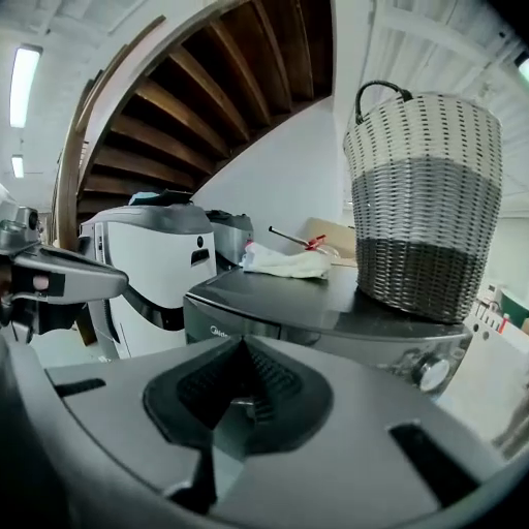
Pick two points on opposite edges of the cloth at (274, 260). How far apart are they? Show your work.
Physical span ≈ 28.8 cm
Endpoints: (244, 256), (330, 268)
Span in pixels = √((330 - 244)² + (268 - 256)²) = 87 px
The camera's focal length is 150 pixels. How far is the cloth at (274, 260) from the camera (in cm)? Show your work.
Distance from the camera = focal length · physical span / span in pixels = 150 · 28.8 / 87 = 49.7 cm
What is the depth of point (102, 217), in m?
0.499
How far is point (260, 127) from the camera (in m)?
1.350
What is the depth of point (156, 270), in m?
0.509
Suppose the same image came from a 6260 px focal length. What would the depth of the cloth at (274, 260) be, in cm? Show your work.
Distance from the camera = focal length · physical span / span in pixels = 6260 · 28.8 / 87 = 2072.3 cm
